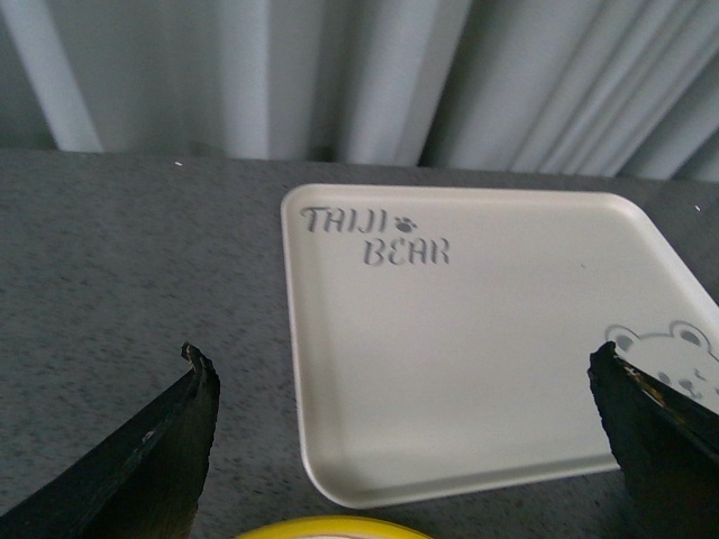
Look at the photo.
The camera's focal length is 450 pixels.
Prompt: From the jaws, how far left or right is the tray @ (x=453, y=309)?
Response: Right by 7.1 cm

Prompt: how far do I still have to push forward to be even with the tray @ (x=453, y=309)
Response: 23.7 cm

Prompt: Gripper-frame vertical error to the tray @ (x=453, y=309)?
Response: Down by 14.4 cm

